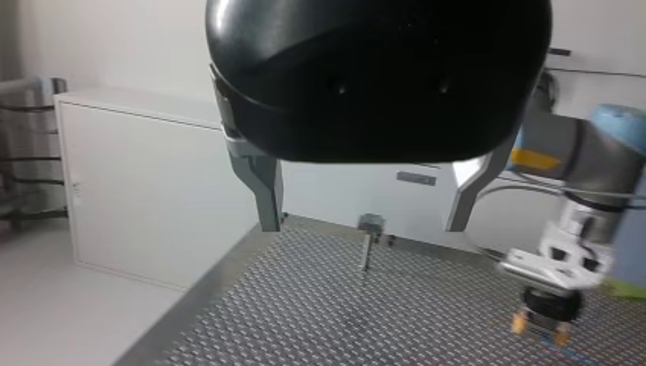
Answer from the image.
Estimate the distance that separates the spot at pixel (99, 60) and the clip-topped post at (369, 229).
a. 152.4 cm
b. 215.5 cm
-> a
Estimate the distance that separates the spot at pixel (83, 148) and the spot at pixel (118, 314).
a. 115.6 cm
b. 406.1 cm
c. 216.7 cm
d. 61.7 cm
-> d
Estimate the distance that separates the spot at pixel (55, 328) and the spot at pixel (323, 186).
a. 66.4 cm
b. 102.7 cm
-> b
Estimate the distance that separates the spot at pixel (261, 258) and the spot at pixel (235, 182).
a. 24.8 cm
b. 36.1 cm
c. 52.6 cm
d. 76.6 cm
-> d
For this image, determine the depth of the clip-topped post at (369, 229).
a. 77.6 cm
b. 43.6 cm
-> a
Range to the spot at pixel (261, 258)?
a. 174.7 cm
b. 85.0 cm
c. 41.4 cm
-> b
